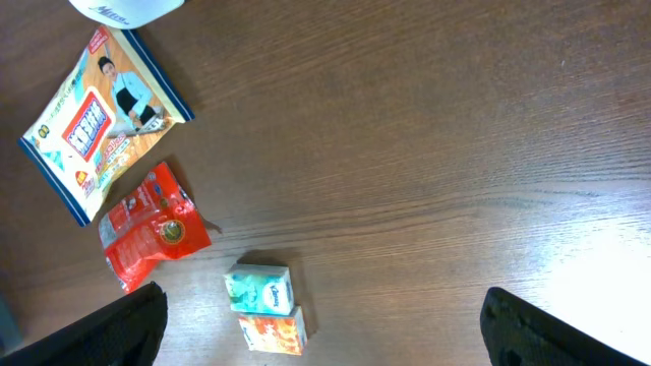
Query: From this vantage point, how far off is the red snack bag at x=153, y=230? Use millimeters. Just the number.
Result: 386
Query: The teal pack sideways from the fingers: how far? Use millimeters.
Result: left by 73
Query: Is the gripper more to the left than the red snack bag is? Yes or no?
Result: no
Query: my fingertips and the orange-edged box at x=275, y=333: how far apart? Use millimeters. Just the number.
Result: 327
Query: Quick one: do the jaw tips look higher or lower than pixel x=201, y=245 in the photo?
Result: lower
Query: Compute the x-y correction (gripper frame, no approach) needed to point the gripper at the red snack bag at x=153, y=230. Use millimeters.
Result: left by 201, down by 140
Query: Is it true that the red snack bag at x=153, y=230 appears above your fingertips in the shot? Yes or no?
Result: yes
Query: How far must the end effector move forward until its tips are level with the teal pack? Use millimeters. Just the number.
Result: 216
